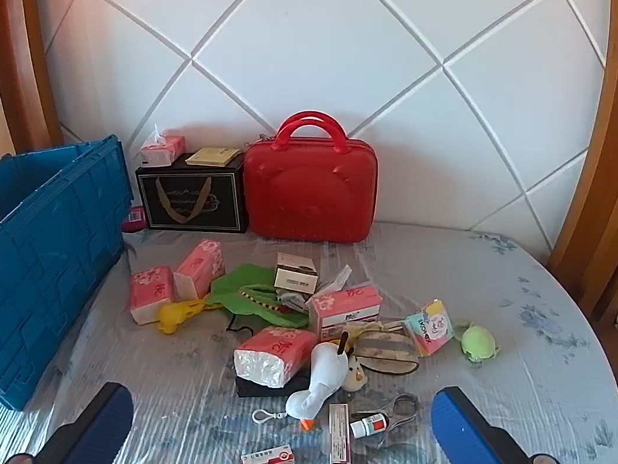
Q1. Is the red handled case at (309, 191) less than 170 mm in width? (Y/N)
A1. N

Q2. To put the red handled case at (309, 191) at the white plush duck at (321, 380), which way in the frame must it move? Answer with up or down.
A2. down

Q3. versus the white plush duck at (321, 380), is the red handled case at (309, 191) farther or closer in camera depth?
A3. farther

